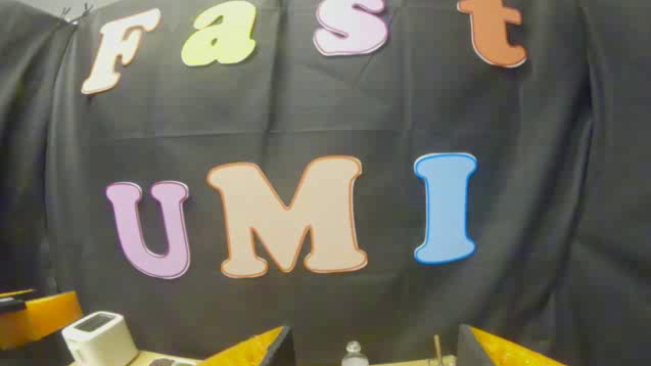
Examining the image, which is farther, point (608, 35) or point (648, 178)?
point (608, 35)

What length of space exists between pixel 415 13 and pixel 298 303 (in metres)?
0.969

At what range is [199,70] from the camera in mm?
821

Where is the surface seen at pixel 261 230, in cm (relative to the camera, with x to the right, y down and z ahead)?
(-16.1, 13.1, 79.6)

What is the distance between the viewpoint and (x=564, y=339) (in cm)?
73.5

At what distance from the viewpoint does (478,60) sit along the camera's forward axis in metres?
0.810

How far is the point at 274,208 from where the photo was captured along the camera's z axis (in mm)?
797

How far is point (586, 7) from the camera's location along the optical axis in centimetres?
77.9

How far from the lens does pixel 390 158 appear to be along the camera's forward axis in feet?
2.653

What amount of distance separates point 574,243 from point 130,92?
148.1 cm

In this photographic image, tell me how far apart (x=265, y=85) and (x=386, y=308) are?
2.410 feet

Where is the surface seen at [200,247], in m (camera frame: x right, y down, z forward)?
(-0.335, 0.189, 0.816)

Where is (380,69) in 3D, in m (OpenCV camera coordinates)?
(0.136, -0.342, 0.813)

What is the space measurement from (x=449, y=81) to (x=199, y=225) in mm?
790

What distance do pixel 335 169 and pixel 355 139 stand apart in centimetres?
9.7

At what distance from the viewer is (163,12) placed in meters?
0.841

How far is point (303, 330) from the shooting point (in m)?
0.813

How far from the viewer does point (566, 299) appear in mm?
781

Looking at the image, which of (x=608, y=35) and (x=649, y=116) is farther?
(x=608, y=35)

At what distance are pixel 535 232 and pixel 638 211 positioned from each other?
0.336 metres
